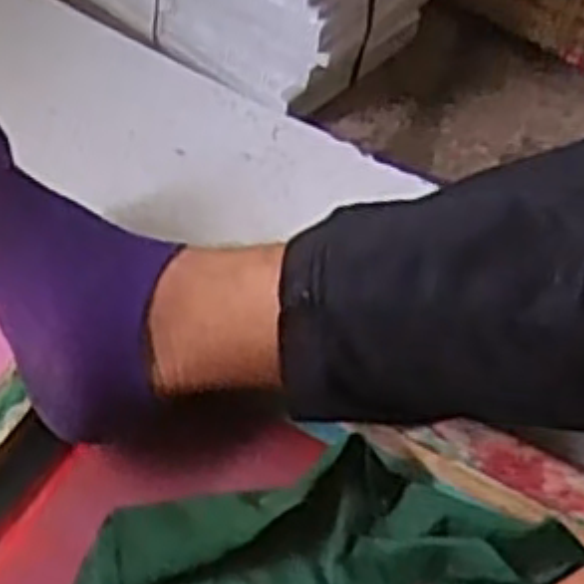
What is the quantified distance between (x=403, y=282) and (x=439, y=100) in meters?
0.31

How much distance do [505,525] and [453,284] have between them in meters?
0.14

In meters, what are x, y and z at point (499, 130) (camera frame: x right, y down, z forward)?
(0.158, -0.125, 0.881)

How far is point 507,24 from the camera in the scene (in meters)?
0.90

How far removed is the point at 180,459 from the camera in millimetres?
679

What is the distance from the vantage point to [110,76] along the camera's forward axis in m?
0.90

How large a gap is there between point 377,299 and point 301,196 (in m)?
0.21

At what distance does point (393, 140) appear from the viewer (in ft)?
2.91

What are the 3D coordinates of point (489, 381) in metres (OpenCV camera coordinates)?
(0.107, 0.048, 0.640)

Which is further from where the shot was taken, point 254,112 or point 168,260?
point 254,112

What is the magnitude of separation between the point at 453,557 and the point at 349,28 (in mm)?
396

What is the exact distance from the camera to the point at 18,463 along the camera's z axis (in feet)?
2.22

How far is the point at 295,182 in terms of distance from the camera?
824 mm

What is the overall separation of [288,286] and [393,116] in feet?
0.97

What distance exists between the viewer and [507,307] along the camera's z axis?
0.61 meters

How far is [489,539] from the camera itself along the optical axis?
646 millimetres

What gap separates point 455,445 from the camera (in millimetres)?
668

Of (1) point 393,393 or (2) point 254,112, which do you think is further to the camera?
(2) point 254,112

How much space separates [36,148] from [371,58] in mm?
282

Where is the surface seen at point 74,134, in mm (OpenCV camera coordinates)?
(-164, -119, 840)

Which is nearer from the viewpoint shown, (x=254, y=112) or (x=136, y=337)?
(x=136, y=337)
